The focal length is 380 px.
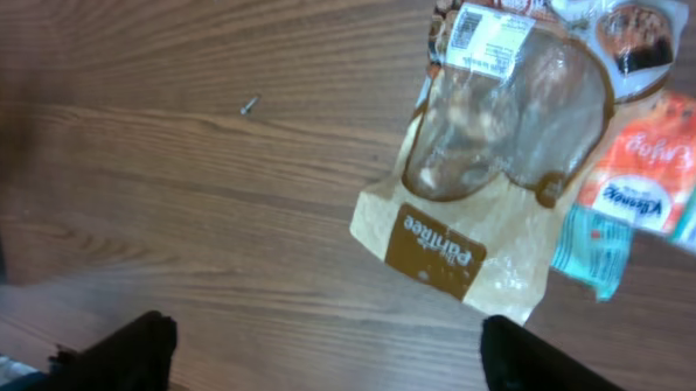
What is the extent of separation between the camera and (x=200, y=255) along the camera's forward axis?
16.31 inches

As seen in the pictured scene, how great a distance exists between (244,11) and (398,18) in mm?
140

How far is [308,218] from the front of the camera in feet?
1.173

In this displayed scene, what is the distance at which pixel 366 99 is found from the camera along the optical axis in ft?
1.032

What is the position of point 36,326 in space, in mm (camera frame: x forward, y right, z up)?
(563, -480, -202)

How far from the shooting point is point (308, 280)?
374 millimetres

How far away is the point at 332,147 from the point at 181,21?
194 millimetres

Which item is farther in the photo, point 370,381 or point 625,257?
point 370,381

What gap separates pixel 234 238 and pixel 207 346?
15.1 cm

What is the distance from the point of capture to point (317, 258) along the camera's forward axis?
1.197 ft

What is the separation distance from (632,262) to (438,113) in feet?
0.574

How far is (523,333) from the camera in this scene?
81mm

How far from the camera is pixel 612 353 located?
29.4 cm

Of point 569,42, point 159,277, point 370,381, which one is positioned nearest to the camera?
point 569,42

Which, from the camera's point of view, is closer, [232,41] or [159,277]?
[232,41]

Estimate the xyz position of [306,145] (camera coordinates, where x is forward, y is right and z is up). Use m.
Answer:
(0.341, -0.038, 0.045)

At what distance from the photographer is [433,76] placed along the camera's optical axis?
279 mm

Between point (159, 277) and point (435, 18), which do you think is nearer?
point (435, 18)

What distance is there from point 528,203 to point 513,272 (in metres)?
0.049

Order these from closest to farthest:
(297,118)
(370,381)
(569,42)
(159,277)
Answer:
(569,42), (297,118), (370,381), (159,277)

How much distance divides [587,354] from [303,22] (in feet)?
1.157

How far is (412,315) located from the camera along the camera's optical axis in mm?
344

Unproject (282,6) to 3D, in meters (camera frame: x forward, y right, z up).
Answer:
(0.320, -0.057, 0.162)
